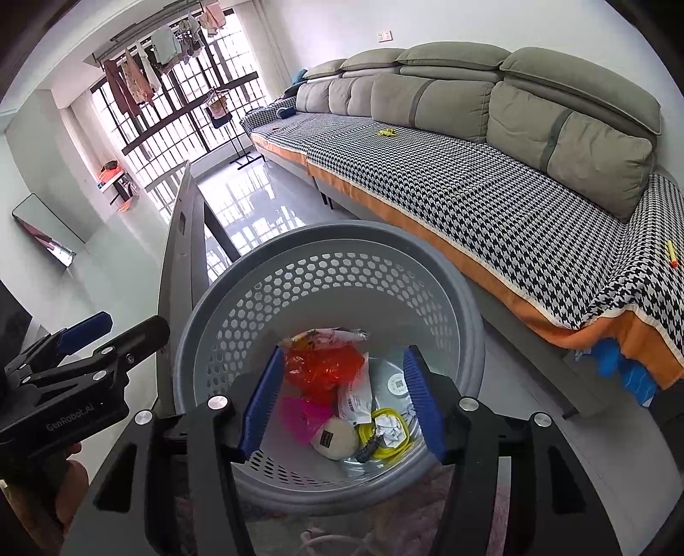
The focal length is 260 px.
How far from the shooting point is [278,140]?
1.57 meters

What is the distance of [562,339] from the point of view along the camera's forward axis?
1.315 feet

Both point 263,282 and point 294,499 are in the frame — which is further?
point 263,282

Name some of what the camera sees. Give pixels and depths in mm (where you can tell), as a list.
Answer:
- long grey sofa [470,107]: 851 mm
- grey perforated trash basket [333,239]: 272 mm
- yellow ring [385,431]
- yellow-orange pen [671,253]
- glossy glass table [179,264]
- orange plastic bag [323,367]: 331 mm

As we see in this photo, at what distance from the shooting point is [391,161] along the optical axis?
2.892 ft

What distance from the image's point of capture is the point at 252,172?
102.43 inches

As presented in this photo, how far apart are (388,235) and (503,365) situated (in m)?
0.75

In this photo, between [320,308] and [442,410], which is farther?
[320,308]

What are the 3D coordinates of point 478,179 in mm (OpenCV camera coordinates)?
(429, -357, 705)

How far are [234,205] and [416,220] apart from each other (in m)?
1.93

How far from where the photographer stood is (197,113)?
104.59 inches

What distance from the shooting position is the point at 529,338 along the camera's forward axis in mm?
556

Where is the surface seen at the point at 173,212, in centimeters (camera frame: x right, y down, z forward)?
(-33.2, -15.5, 41.7)

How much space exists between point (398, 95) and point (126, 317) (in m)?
1.52

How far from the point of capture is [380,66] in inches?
50.28

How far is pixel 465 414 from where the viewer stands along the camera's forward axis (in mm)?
67

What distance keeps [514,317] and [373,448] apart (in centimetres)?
49.2

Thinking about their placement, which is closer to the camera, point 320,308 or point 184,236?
point 320,308
